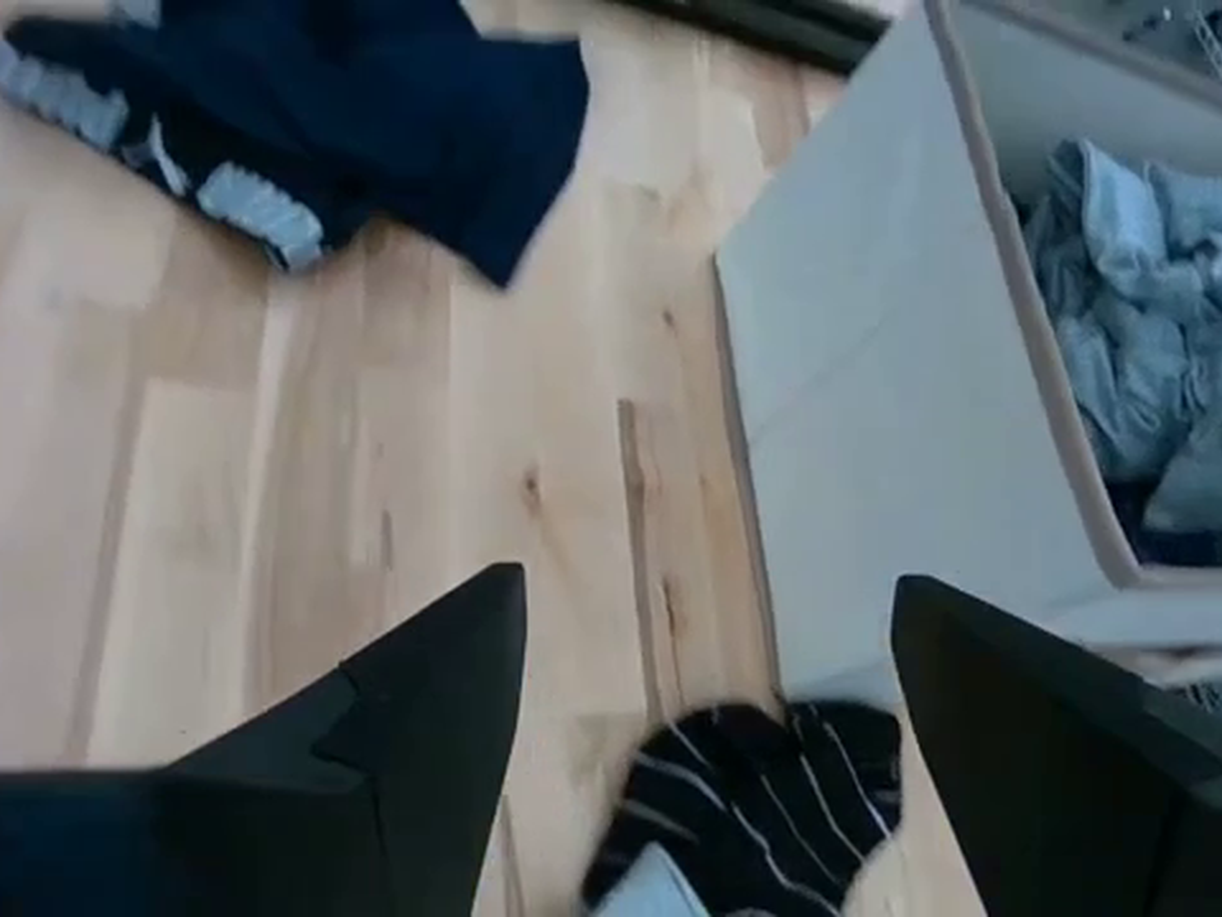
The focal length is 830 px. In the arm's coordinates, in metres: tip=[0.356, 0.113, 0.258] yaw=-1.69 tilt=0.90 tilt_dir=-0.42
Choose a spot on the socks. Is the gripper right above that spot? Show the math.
Socks: pixel (775, 803)
Going straight down, the gripper lands at: (425, 802)
Offset right in the picture ≈ 0.152 m
Offset up in the picture ≈ 0.003 m
Picture right, in the arm's axes = (cos(yaw), sin(yaw)) = (cos(-1.69), sin(-1.69)) = (-0.119, -0.993)
Picture up, in the arm's axes = (-sin(yaw), cos(yaw)) = (0.993, -0.119)
Move = offset right × picture right + offset up × picture up = 0.152 × (-0.119, -0.993) + 0.003 × (0.993, -0.119) = (-0.015, -0.151) m
Target = tip + move = (0.356, 0.113) + (-0.015, -0.151) = (0.341, -0.038) m
Length of the move = √((-0.015)² + (-0.151)²) = 0.152 m
Lined up (within 0.02 m)? 0.152 ≥ 0.02, so no
